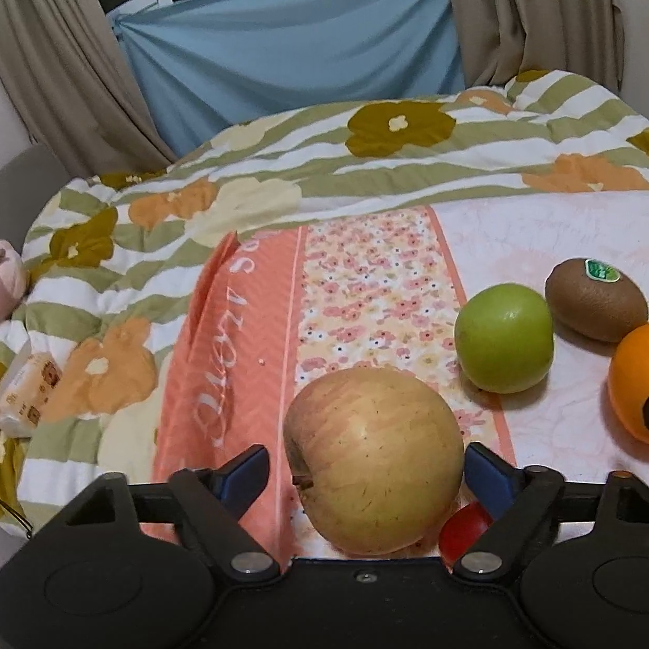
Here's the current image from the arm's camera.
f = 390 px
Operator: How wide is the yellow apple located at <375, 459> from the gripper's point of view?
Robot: Approximately 2.3 inches.
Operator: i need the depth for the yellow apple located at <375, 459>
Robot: Approximately 4.4 inches.
